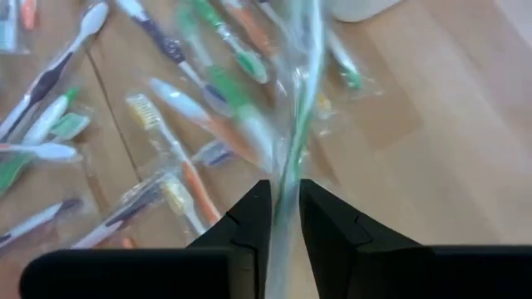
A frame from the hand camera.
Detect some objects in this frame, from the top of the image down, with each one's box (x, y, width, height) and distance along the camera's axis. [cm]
1. purple toothbrush: [116, 0, 116, 117]; 23.2 cm
2. orange toothbrush: [222, 0, 53, 57]; 21.5 cm
3. purple toothbrush: [0, 2, 109, 139]; 24.2 cm
4. orange toothbrush: [149, 77, 115, 90]; 21.3 cm
5. orange toothbrush: [126, 94, 95, 130]; 22.7 cm
6. purple toothbrush: [71, 184, 89, 65]; 21.7 cm

